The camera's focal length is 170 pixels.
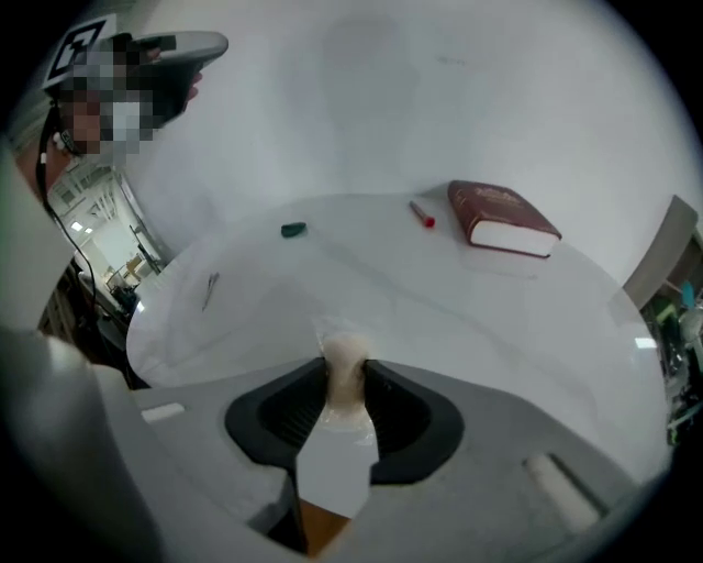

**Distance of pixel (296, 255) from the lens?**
27.4 centimetres.

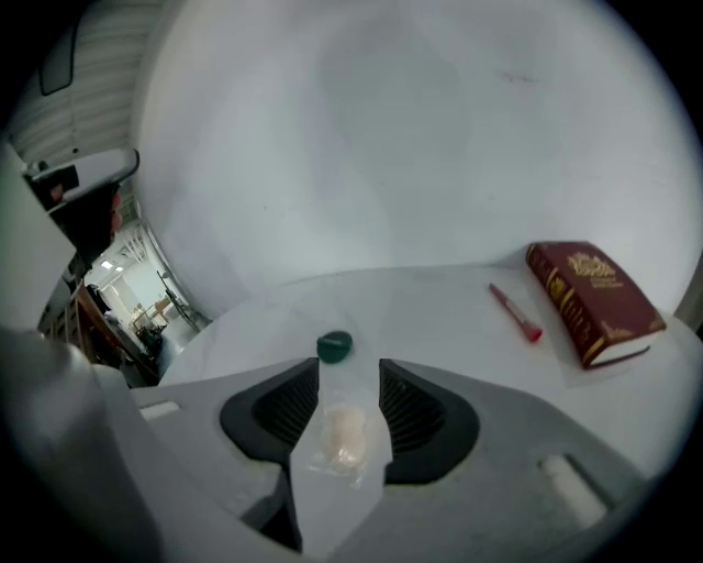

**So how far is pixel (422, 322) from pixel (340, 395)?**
14.4 centimetres.

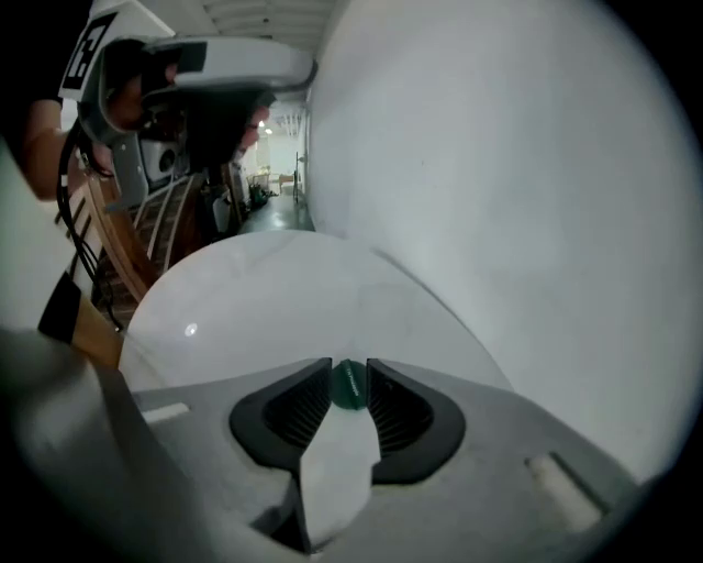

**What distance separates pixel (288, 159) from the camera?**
352.0 centimetres.

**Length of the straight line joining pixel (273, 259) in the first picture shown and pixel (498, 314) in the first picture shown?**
33.3 centimetres.

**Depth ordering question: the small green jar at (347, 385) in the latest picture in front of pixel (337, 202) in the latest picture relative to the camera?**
Yes.

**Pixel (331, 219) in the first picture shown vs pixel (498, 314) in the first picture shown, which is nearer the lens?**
Pixel (498, 314) in the first picture shown.

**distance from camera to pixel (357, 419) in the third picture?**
14.3 centimetres.

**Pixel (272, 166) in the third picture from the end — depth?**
45.4 centimetres.

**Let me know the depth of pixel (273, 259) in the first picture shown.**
28.0 centimetres.

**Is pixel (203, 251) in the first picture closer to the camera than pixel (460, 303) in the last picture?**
No.

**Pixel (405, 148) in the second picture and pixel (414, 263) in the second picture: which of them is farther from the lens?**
Pixel (414, 263) in the second picture.

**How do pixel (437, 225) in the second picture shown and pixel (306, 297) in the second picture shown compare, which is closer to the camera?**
Pixel (437, 225) in the second picture shown.

